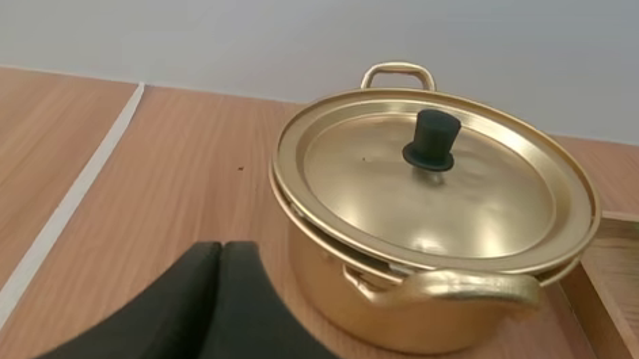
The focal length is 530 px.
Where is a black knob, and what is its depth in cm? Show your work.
Pixel: (433, 140)
Endpoints: (423, 169), (445, 112)
Apparent span = √((445 − 423)² + (169 − 112)²) = 61 px
Real span ≈ 3.2 cm
Distance from the camera = focal length × real span ÷ apparent span = 530 × 3.2 ÷ 61 = 27.8 cm
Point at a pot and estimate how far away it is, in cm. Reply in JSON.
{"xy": [430, 228], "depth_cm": 24.5}
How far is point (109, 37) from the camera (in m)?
0.480
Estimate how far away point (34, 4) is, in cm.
46.8
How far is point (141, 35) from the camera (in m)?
0.477
